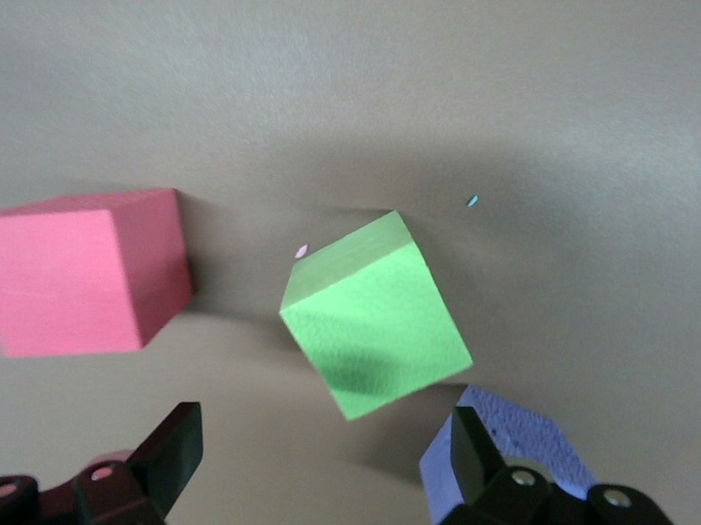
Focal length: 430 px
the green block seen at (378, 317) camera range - 0.169 m
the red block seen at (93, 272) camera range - 0.160 m
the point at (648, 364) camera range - 0.239 m
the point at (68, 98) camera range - 0.198 m
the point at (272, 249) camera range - 0.220 m
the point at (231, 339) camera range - 0.235 m
